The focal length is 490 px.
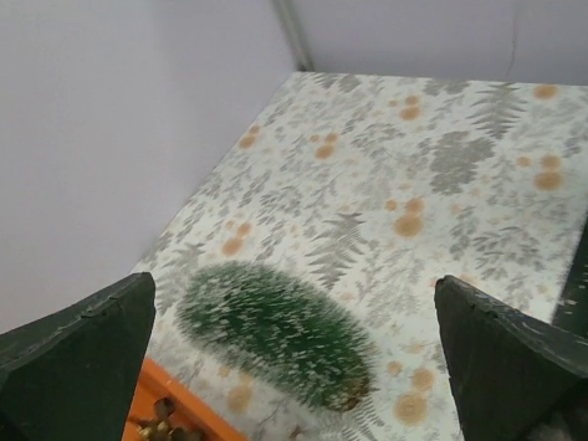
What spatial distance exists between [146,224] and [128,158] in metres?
0.14

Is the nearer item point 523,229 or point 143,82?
point 523,229

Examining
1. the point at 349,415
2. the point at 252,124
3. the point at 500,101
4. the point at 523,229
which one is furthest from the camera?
the point at 252,124

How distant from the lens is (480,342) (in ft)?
0.37

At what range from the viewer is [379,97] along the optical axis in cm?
101.0

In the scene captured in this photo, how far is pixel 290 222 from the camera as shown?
86.8 centimetres

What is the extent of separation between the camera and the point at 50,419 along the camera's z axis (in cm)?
8.8

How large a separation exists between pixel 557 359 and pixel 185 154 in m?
0.95

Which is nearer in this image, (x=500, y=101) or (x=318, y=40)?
(x=500, y=101)

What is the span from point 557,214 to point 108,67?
2.425 feet

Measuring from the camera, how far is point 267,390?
0.67 meters

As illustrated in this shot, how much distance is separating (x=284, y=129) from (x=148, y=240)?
36.8 cm

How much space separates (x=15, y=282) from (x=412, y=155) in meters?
0.69

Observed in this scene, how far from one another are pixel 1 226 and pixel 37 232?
56mm

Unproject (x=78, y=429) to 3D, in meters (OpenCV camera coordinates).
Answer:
(-0.045, 0.044, 0.100)

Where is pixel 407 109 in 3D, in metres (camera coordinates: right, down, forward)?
(0.222, -0.217, 0.953)

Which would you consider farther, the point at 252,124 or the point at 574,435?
the point at 252,124

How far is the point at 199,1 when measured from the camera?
923 millimetres

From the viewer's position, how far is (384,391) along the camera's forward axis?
61.5cm

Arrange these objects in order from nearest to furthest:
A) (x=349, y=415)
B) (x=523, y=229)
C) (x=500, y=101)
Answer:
(x=349, y=415) < (x=523, y=229) < (x=500, y=101)

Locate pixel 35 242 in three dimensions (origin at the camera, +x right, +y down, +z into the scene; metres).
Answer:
(-0.412, 0.036, 0.770)

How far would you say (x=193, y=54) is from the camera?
36.98 inches

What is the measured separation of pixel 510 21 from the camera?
2.802 ft
